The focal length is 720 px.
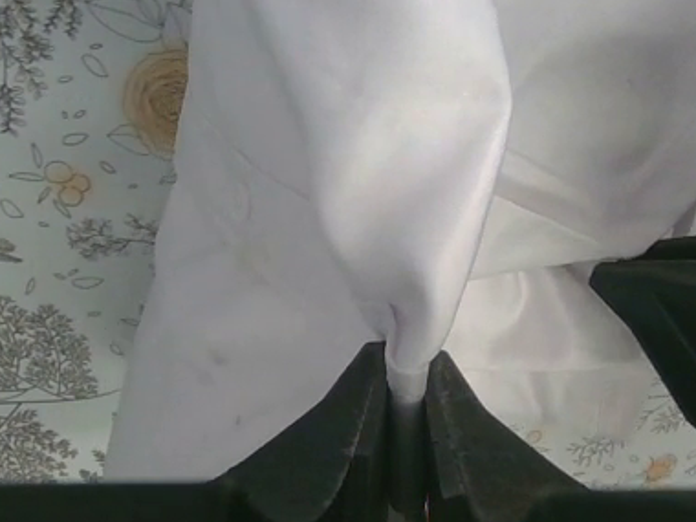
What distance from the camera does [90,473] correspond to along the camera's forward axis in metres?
0.328

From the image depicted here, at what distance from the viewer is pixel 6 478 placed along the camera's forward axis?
32.1cm

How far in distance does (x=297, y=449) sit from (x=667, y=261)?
0.721 feet

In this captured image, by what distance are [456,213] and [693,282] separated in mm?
142

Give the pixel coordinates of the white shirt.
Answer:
[391,105]

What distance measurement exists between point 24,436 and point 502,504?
29.3cm

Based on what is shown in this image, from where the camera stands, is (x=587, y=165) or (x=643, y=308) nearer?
(x=643, y=308)

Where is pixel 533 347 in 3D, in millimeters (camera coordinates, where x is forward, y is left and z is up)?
(331, -88, -40)

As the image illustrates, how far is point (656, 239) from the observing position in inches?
12.22

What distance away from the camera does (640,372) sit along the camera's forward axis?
35.9 cm

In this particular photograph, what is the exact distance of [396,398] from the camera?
4.86 inches

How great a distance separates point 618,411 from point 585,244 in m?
0.116

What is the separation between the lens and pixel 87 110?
26.9 centimetres

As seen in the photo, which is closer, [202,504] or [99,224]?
[202,504]

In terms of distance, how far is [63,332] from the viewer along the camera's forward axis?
0.300 m

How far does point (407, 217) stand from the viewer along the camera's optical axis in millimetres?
140

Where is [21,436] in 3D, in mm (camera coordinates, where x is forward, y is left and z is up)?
(315, 138, -75)

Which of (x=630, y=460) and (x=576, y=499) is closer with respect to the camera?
(x=576, y=499)
